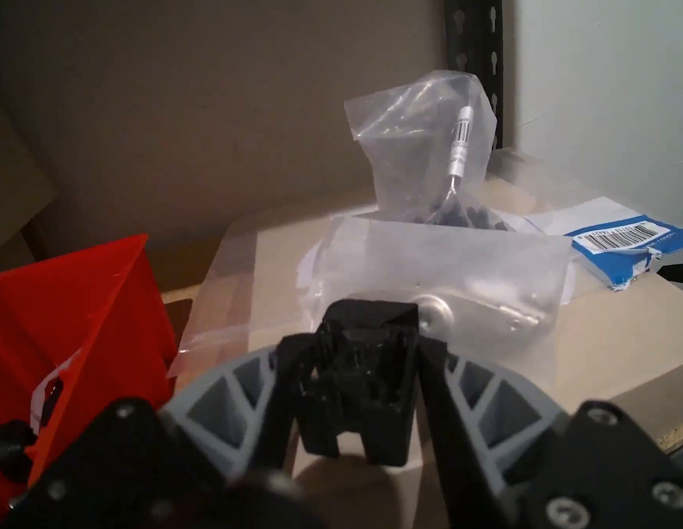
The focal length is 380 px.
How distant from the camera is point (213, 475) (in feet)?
0.229

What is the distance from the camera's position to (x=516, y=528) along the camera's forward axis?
0.052 metres

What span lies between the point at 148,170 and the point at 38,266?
0.565 ft

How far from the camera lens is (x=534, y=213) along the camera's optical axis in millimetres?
208

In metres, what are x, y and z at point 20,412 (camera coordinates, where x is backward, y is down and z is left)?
(-0.175, 0.079, 0.169)

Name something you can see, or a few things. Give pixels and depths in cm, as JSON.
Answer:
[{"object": "barcode label", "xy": [460, 142], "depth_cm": 13.9}]

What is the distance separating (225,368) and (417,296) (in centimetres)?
6.7

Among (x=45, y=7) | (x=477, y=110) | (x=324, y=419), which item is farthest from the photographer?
(x=45, y=7)

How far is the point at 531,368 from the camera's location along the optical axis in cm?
11.9

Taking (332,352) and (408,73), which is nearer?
(332,352)

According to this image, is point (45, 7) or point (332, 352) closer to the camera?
point (332, 352)

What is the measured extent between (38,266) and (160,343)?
0.268 ft

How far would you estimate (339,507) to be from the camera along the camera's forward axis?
0.339ft

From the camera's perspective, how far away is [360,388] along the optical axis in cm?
10.3

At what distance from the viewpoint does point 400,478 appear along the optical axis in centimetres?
10.2

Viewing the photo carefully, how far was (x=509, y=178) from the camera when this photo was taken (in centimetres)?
25.8

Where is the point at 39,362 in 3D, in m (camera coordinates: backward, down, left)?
(-0.204, 0.059, 0.177)

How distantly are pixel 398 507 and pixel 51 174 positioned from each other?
15.27 inches
